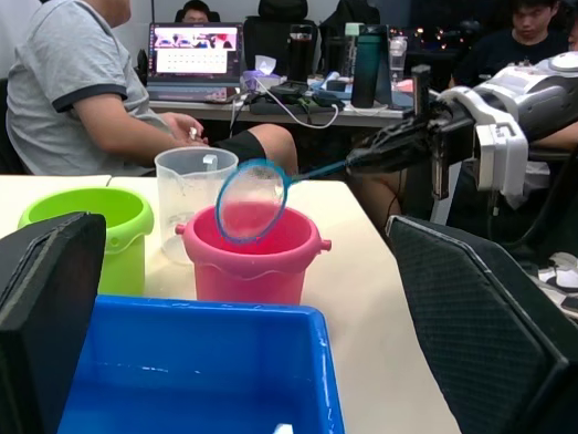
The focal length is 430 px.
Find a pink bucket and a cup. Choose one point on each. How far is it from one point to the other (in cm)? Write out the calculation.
Pink bucket: pixel (264, 270), depth ≈ 33.1 cm
Cup: pixel (206, 174), depth ≈ 45.1 cm
Difference in the image plane ≈ 9.6 cm
Depth difference = 45.1 - 33.1 = 12.0 cm
Straight-line distance = √(difference in the image plane² + depth difference²) = √(9.6² + 12.0²) = 15.4 cm
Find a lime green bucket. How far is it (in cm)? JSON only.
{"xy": [122, 259], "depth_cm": 37.5}
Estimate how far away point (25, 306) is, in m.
0.062
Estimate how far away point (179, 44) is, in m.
1.564
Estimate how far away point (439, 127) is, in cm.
34.0
